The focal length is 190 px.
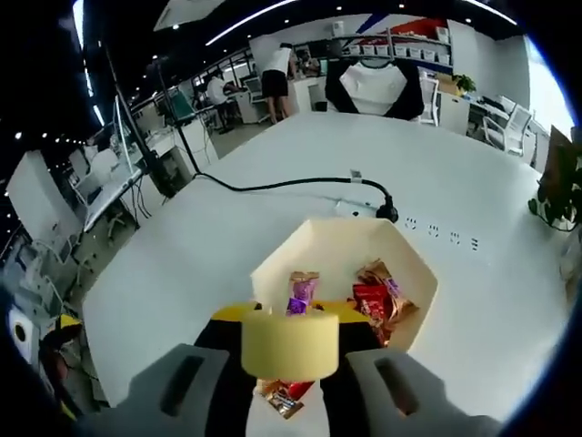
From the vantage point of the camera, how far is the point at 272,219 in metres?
0.329

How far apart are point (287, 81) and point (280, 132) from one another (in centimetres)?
276.1

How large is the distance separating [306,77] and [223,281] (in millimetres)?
3817

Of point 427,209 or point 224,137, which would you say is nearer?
point 427,209

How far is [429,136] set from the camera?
0.462 meters

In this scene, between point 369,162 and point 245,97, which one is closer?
point 369,162

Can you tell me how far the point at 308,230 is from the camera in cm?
25.5

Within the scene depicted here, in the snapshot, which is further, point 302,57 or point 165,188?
point 302,57

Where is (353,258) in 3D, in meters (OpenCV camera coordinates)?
(0.084, 0.053, 0.234)

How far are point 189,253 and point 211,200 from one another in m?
0.152

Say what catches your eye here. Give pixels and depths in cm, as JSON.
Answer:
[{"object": "cream container", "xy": [337, 244], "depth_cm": 24.8}, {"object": "purple sweet", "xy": [298, 293], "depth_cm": 20.0}]

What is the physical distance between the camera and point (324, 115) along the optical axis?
2.451 ft

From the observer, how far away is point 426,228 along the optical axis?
0.790 feet

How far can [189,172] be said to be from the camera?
1.750 metres

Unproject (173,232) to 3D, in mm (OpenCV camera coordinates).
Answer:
(-255, 34, 369)

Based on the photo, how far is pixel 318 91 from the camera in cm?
295.4

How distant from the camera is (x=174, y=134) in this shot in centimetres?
148.5

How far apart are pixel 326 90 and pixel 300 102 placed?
8.005 feet
